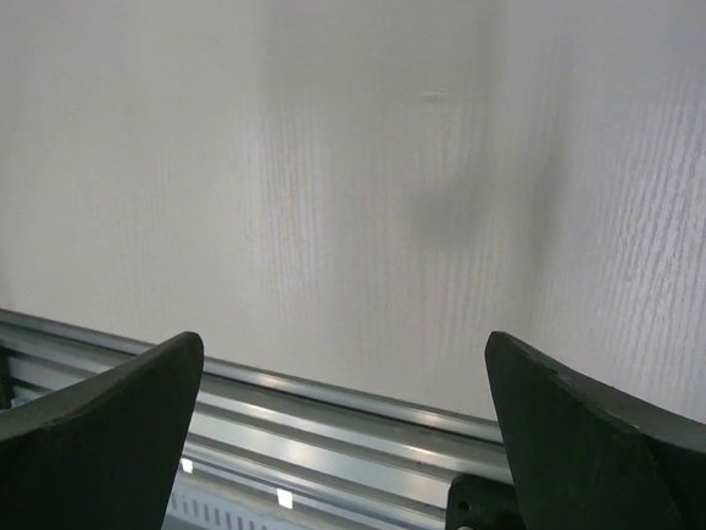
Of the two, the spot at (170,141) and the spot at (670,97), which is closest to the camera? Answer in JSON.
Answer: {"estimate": "spot at (670,97)"}
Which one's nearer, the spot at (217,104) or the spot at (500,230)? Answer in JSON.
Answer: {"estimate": "spot at (500,230)"}
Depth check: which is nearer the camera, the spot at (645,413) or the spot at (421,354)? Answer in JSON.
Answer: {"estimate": "spot at (645,413)"}
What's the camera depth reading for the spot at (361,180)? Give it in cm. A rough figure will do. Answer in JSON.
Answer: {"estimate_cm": 26}
